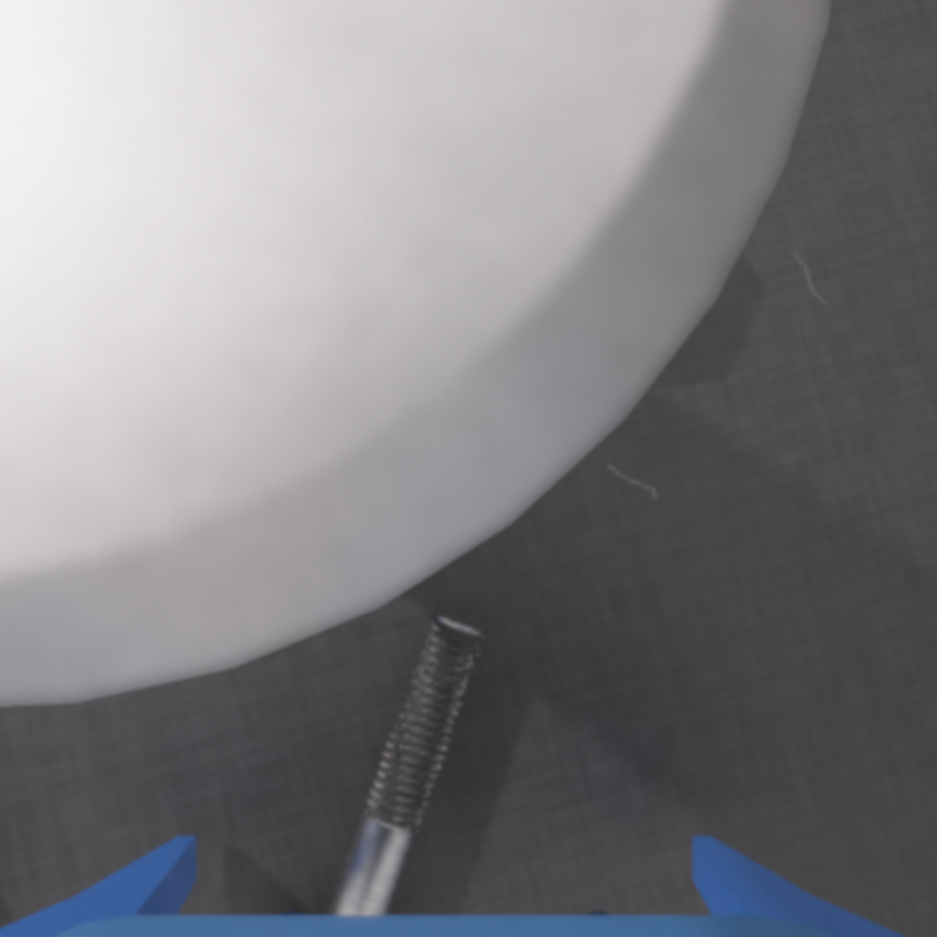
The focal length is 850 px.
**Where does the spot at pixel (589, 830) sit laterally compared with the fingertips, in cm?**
right: 2.6 cm

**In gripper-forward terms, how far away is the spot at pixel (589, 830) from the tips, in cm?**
0.9 cm

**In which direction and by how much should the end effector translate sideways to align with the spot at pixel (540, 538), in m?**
right: 0.017 m

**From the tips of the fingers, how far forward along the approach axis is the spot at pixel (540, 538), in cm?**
0.9 cm

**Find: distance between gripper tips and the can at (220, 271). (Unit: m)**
0.144 m

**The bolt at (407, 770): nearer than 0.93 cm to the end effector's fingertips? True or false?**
false

